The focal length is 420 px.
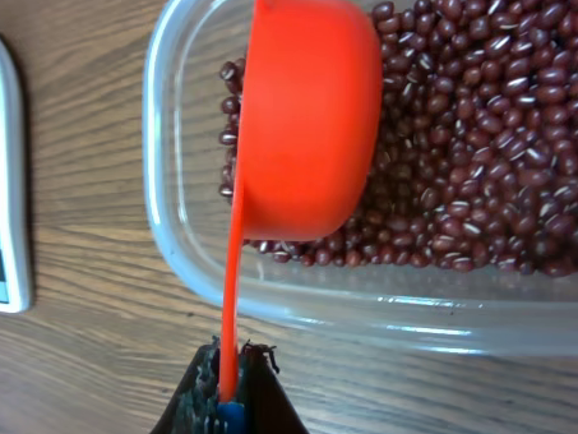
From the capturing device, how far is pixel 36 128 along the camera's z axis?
0.280m

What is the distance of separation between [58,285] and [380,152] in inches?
9.34

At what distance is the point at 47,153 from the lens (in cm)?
27.5

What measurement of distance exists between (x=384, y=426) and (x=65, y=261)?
22.0cm

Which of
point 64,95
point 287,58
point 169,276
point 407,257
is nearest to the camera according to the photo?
point 287,58

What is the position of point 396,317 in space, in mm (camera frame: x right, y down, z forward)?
(28, 27, 114)

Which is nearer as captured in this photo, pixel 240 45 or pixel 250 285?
pixel 250 285

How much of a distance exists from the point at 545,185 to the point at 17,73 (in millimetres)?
336

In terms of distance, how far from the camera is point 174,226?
14.0 cm

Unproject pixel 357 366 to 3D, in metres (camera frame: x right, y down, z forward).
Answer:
(0.030, 0.066, 0.187)

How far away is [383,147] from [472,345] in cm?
7.6

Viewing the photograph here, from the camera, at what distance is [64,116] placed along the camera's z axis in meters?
0.267

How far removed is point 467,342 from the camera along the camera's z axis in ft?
0.351

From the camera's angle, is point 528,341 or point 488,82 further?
point 488,82

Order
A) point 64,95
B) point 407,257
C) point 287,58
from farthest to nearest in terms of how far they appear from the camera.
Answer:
point 64,95 > point 407,257 > point 287,58

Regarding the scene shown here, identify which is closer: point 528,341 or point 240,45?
point 528,341

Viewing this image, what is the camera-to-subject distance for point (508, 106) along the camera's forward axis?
0.142 m

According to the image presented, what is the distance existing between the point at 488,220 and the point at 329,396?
0.350 feet

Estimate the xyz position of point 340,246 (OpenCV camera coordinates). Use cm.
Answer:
(1.8, 1.1, 15.4)

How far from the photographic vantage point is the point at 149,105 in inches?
5.47

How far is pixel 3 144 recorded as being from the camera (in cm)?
26.2

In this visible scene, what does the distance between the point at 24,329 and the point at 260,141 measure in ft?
0.955

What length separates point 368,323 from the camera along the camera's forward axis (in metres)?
0.115
